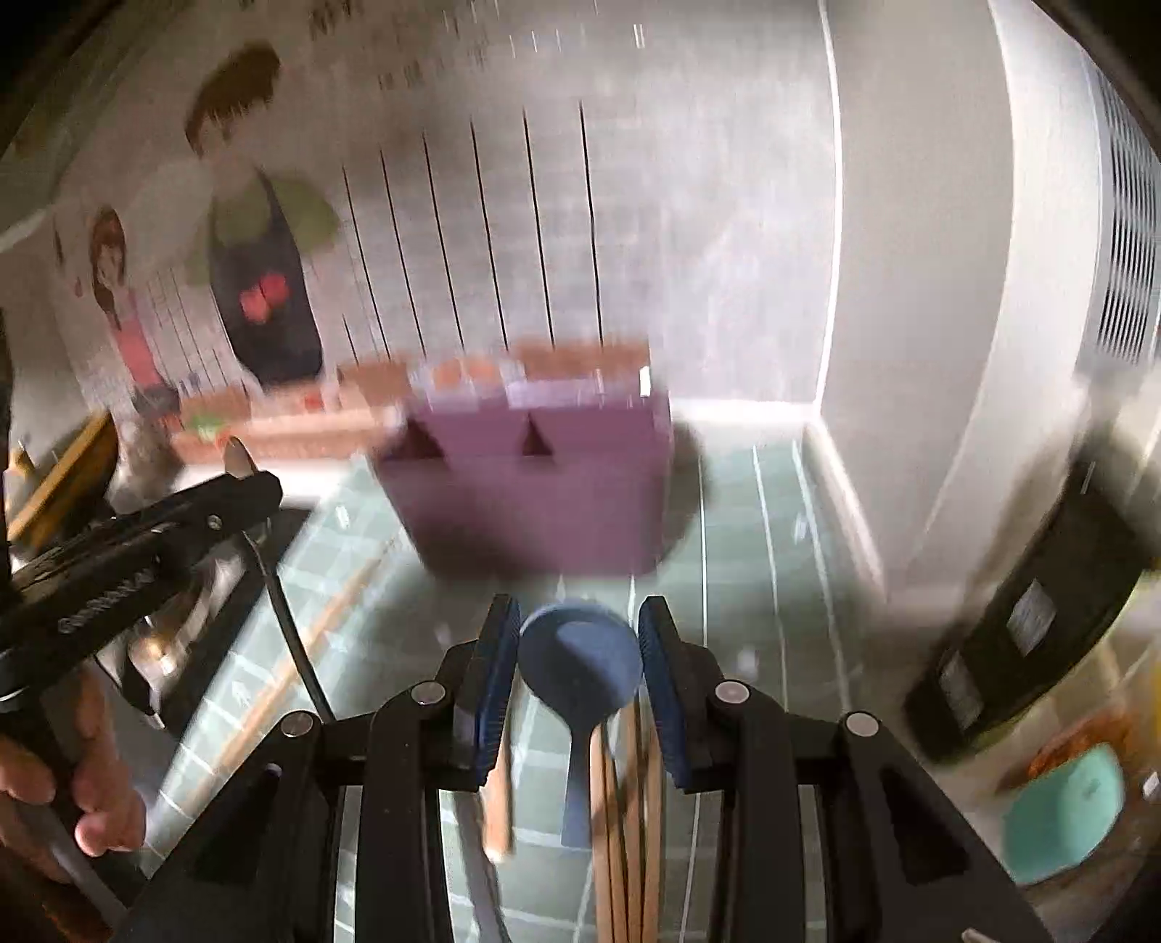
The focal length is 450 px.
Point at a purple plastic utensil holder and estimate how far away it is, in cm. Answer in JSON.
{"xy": [493, 489], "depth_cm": 25.8}
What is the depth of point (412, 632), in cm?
29.0
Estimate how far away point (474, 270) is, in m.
0.322
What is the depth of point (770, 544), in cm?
30.5
